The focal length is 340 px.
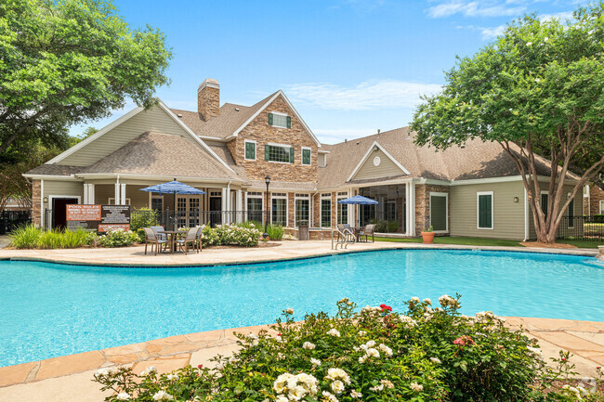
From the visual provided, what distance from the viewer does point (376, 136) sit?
1051 inches

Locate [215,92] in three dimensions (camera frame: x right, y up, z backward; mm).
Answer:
(-6697, 8380, -26438)

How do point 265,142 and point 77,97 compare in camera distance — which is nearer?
point 77,97

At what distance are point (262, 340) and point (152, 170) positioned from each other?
17.0 meters

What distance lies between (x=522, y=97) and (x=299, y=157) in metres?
14.8

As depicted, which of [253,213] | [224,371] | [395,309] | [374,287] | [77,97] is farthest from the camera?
[253,213]

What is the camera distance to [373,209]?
24.0m

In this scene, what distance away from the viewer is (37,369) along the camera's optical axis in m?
3.34

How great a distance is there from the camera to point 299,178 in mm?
25547

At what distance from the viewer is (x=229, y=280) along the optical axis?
908 cm

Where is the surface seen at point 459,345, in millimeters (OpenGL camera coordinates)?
(1134, -1043, -2469)

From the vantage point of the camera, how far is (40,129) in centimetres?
2230

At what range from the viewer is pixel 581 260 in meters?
12.7

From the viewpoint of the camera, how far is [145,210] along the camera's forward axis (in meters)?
16.6

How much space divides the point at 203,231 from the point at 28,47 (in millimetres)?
12492

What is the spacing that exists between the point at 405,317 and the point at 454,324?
1.52ft

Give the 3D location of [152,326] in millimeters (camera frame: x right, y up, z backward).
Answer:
(-2410, -2027, -5543)

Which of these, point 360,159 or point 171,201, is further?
point 360,159

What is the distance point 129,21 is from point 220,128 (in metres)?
8.41

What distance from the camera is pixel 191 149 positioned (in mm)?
20766

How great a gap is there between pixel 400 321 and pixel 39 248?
16.0 m

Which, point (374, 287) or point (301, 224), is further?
point (301, 224)

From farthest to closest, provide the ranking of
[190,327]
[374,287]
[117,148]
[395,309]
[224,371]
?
[117,148]
[374,287]
[395,309]
[190,327]
[224,371]
